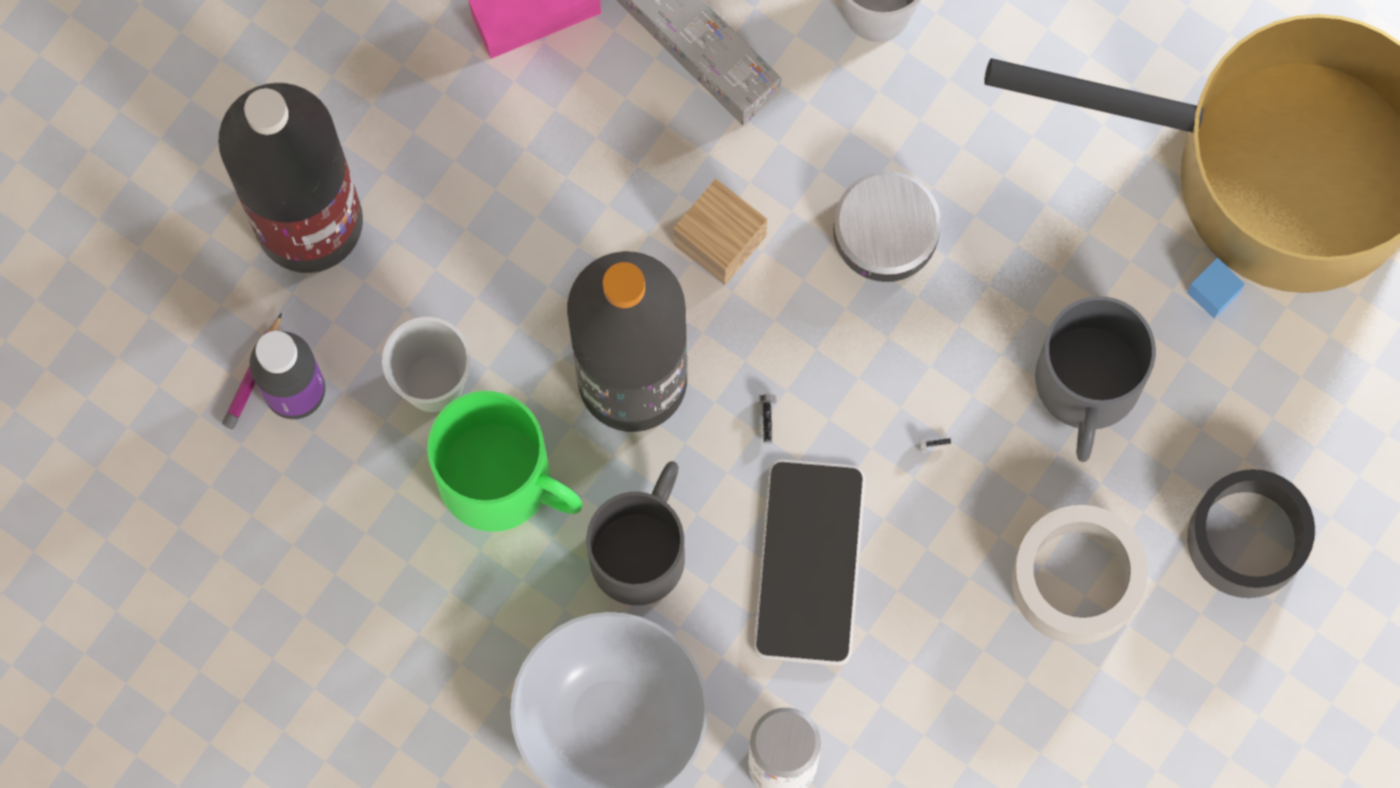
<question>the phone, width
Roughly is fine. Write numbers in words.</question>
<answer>Eight centimetres.</answer>
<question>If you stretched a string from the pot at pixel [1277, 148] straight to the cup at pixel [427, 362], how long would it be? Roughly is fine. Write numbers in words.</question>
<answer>Seventy-one centimetres.</answer>
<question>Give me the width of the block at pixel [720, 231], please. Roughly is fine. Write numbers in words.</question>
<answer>Six centimetres.</answer>
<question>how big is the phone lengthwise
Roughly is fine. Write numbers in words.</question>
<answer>Sixteen centimetres.</answer>
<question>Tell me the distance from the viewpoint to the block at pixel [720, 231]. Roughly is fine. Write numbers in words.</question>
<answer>Three hundred seven centimetres.</answer>
